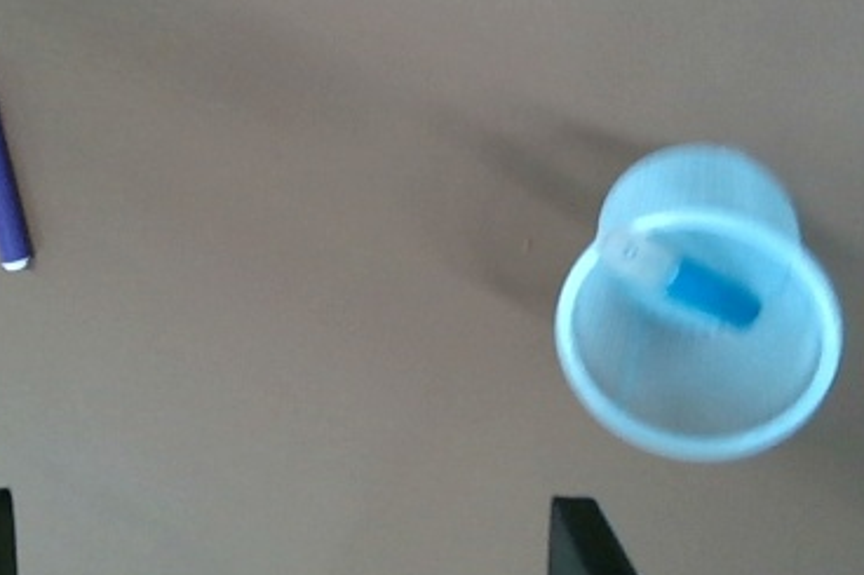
Operator: Is the blue cup @ (592,371) right of the gripper or left of it? Use a full sentence.
Robot: The blue cup @ (592,371) is positioned to the gripper's right.
Operator: Determine the vertical component, in the gripper camera image, of the blue marker @ (693,294)'s offset from the gripper's pointing line. Use a full sentence.
Robot: The up/down move of the end effector in its own frame that lines it up with the blue marker @ (693,294) is 0.3 cm up.
Operator: Exercise: find the lateral displacement from the fingertips to the blue marker @ (693,294). Use a full sentence.
Robot: Seen from the wrist camera, the blue marker @ (693,294) is offset from the fingertips by 13.3 cm right.
Operator: How far past the fingertips, in the pointing direction, is the blue marker @ (693,294)? Use a full sentence.
Robot: Ignoring sideways offset, the blue marker @ (693,294) is ahead of the fingertips along the approach axis by 15.7 cm.
Operator: Along the gripper's pointing direction, how far is the fingertip plane from the blue cup @ (592,371)? Use a full sentence.
Robot: Along the gripper's pointing direction, the blue cup @ (592,371) lies ahead of the fingertips by 15.8 cm.
